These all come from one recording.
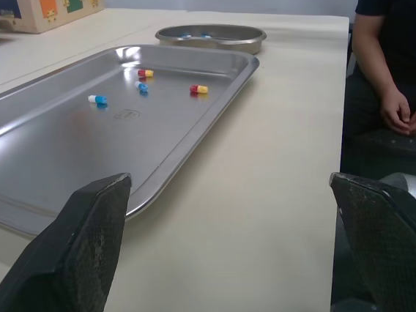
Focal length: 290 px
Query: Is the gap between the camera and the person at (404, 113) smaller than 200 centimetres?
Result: Yes
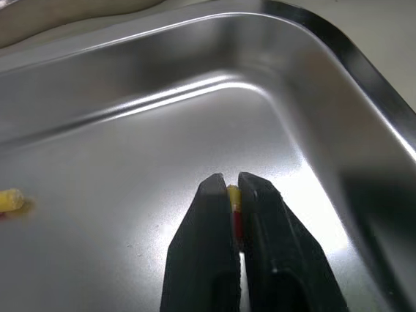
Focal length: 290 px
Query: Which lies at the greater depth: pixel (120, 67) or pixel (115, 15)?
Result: pixel (115, 15)
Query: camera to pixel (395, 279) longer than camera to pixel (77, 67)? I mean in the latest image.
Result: No
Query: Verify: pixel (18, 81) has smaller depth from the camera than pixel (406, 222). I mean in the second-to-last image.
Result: No
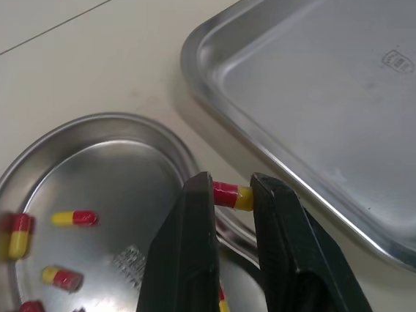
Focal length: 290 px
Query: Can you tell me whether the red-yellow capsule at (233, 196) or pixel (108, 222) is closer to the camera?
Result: red-yellow capsule at (233, 196)
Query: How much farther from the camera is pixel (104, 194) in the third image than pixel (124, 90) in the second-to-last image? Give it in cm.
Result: 3.2
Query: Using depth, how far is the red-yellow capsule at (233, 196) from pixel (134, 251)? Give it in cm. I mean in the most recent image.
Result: 7.9
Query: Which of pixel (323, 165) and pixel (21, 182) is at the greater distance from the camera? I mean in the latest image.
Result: pixel (323, 165)
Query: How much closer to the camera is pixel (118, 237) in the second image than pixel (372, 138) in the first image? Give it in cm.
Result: 85.9
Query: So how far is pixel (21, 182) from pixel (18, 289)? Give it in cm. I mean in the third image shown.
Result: 5.4
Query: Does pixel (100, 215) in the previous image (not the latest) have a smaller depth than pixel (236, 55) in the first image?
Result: Yes
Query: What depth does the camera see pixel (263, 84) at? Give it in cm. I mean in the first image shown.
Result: 32.5
